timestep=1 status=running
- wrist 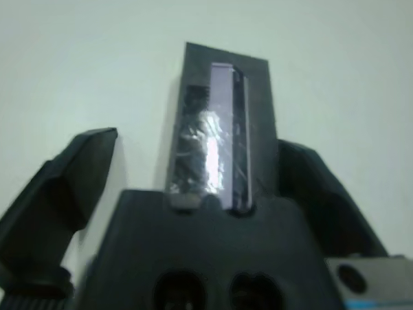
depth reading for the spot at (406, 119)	7.0 inches
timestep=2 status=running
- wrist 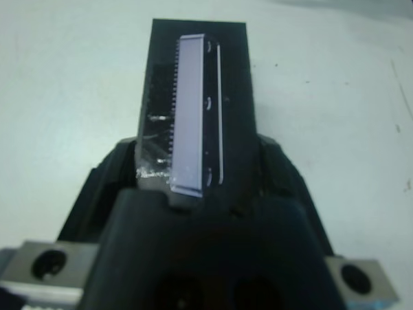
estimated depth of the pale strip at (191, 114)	3.7 inches
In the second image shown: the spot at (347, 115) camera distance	7.3 inches
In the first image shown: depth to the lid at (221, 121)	3.8 inches
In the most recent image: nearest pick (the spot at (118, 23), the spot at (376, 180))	The spot at (376, 180)
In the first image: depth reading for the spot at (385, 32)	9.2 inches
